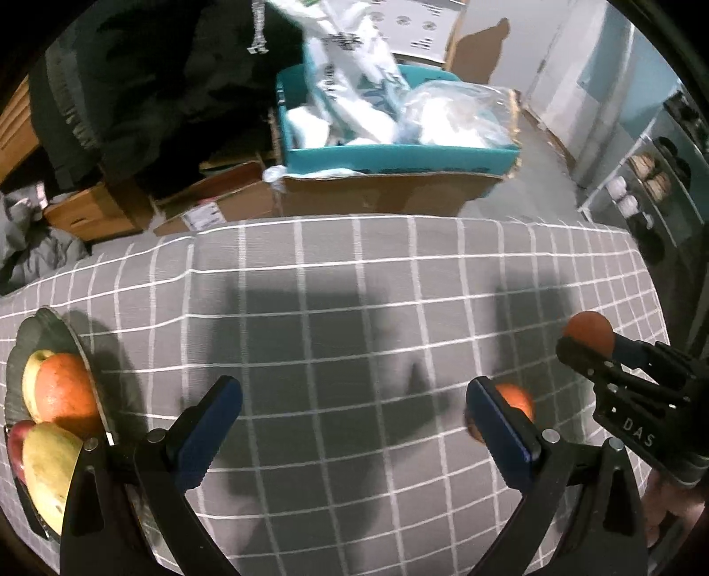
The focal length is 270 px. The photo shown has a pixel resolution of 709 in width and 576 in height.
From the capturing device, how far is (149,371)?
0.148 metres

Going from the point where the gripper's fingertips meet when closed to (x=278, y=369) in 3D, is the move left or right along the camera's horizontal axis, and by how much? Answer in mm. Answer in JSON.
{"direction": "left", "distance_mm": 46}

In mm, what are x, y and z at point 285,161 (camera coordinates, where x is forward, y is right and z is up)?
(307, -86, 174)

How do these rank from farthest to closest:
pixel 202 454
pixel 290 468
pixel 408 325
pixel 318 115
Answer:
1. pixel 318 115
2. pixel 408 325
3. pixel 290 468
4. pixel 202 454

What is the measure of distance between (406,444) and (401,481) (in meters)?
0.027

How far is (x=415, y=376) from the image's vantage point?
178 mm

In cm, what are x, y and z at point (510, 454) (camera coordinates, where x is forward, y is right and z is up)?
(6.5, 5.0, -5.0)

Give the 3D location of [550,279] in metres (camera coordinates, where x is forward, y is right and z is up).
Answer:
(0.214, 0.193, 0.019)

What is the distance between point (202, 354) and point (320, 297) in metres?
0.087

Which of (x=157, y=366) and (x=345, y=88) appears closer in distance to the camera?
(x=157, y=366)

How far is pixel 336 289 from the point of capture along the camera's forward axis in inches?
7.32

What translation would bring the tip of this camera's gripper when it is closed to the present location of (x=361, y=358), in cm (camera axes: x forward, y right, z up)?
(4.6, 0.6, -0.4)

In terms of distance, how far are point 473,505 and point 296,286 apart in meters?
0.211

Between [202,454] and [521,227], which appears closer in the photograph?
[202,454]

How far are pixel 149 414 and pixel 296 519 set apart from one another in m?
0.120

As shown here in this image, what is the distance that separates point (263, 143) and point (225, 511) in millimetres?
721

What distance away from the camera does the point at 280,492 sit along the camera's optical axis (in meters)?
0.130

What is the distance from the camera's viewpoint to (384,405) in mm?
168

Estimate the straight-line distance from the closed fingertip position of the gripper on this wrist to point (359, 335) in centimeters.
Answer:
5.2

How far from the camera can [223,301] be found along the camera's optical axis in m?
0.166

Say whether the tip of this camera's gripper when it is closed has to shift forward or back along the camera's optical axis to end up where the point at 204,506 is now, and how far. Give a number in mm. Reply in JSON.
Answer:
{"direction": "back", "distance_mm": 19}

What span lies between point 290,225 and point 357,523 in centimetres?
20.9

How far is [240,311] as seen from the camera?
0.548ft

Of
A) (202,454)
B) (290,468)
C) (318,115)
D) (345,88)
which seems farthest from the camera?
(318,115)

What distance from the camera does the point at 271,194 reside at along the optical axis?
1.677ft

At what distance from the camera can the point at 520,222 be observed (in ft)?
0.688
